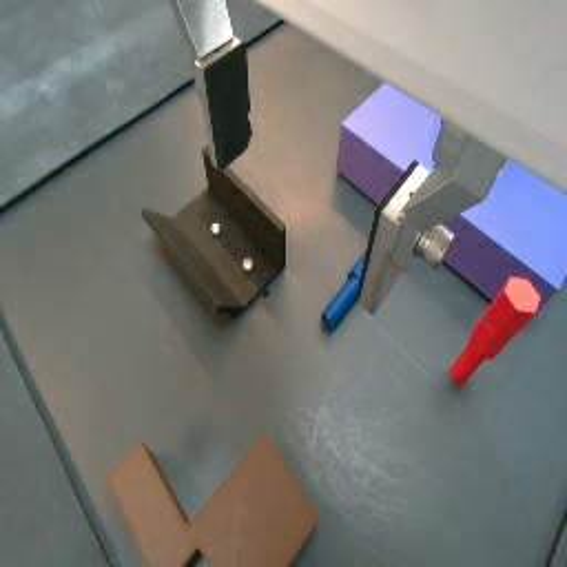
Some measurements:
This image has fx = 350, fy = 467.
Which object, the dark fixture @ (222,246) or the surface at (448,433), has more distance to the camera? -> The dark fixture @ (222,246).
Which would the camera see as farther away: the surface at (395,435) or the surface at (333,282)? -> The surface at (333,282).
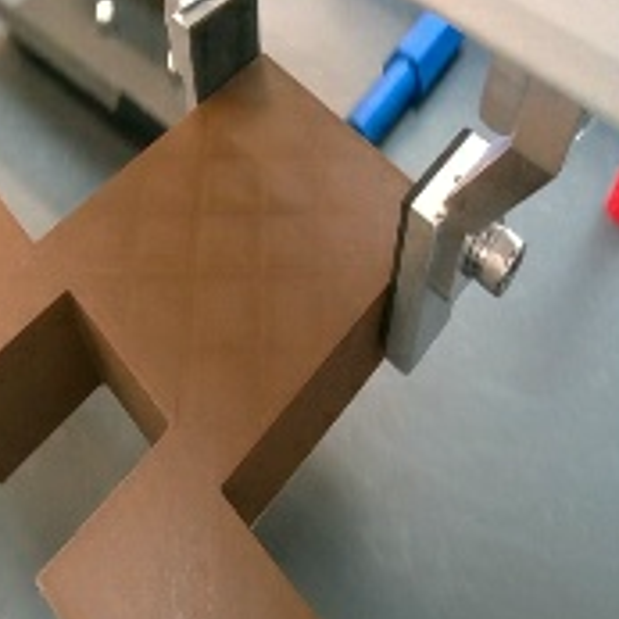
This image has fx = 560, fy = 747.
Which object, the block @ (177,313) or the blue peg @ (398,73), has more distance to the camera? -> The blue peg.
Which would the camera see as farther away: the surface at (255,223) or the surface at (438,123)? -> The surface at (438,123).
